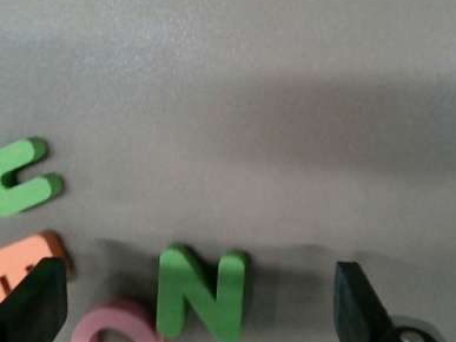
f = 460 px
How far apart are the jaw tips and the small green letter at [183, 282]? Reply in plain English.
Distance from the claw tips to the small green letter at [183, 282] is estimated at 1.1 cm.
Can you tell how far the pink letter at [123, 316] is from the camera? Reply in plain English.
The camera sees the pink letter at [123, 316] at a depth of 16.0 cm.
How far do I shift left or right to line up with the pink letter at [123, 316]? Reply in plain English.
The sideways correction needed to align the end effector with the pink letter at [123, 316] is 2.7 cm left.
